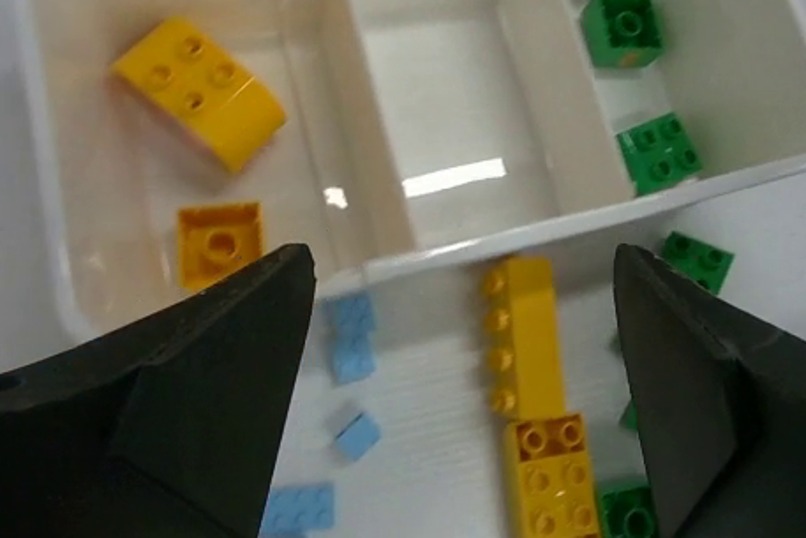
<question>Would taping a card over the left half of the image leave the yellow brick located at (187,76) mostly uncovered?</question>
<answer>No</answer>
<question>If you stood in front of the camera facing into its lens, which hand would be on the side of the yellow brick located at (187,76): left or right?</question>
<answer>Right</answer>
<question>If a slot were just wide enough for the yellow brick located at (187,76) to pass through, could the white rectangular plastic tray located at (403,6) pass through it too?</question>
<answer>No</answer>
